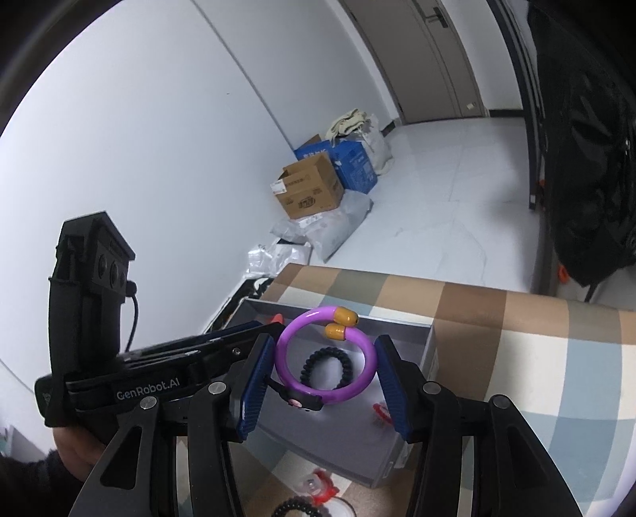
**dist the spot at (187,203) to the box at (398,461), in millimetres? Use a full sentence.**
Taking depth into account, the spot at (187,203) and the box at (398,461) are 1033 millimetres apart.

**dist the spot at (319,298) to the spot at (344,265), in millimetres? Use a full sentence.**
Taking depth into account, the spot at (319,298) and the spot at (344,265) are 700 millimetres apart.

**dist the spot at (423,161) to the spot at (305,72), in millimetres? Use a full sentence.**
Taking depth into account, the spot at (423,161) and the spot at (305,72) are 946 millimetres apart.

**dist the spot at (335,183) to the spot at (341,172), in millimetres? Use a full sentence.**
Taking depth into account, the spot at (335,183) and the spot at (341,172) are 113 millimetres apart.

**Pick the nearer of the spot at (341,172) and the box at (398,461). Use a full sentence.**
Between the spot at (341,172) and the box at (398,461), the one that comes first in depth is the box at (398,461).

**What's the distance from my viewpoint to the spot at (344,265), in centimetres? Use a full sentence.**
The depth of the spot at (344,265) is 97.2 centimetres.

